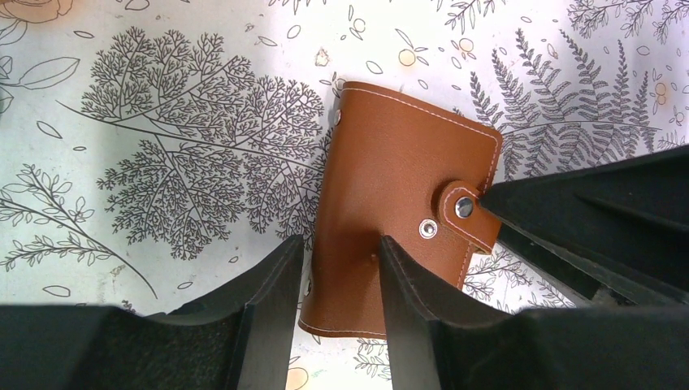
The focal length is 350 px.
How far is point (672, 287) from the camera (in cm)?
10.3
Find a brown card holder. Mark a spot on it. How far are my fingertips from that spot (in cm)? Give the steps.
Where the fingertips would meet: pixel (340, 242), depth ~ 14.9 cm
Brown card holder: pixel (412, 158), depth ~ 15.0 cm
Ahead = object depth - fingertip depth = 15.0 - 14.9 = 0.1 cm
Right of the fingertips ~ 3.1 cm
Down from the fingertips ~ -3.6 cm
Straight-line distance = sqrt(ahead**2 + right**2 + down**2) = sqrt(0.1**2 + 3.1**2 + (-3.6)**2) = 4.8 cm
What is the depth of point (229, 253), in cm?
14.6
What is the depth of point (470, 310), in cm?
7.2
